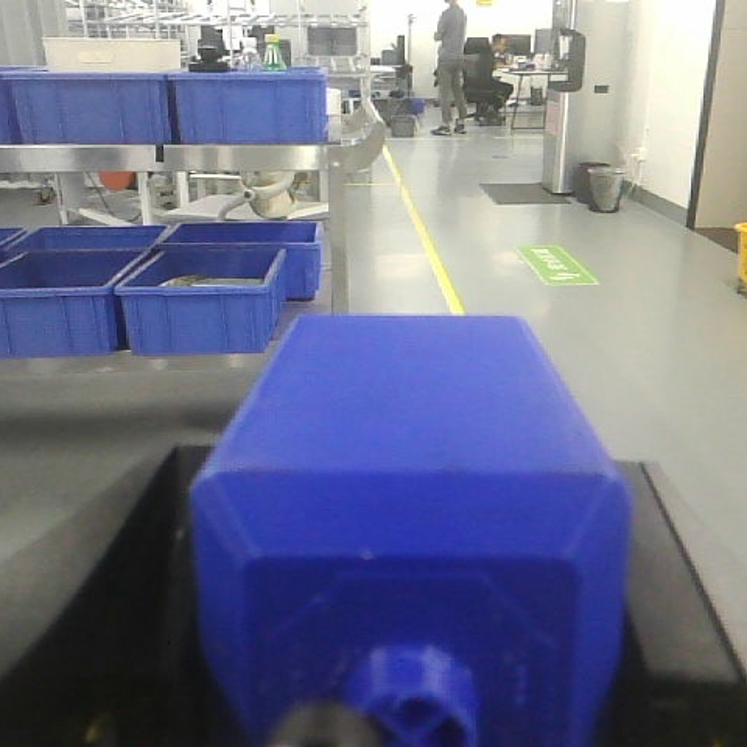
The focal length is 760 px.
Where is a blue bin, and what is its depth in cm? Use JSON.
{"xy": [410, 501], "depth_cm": 7.4}
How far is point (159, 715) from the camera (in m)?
0.08
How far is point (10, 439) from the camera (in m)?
2.17
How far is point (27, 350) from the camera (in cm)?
172.7
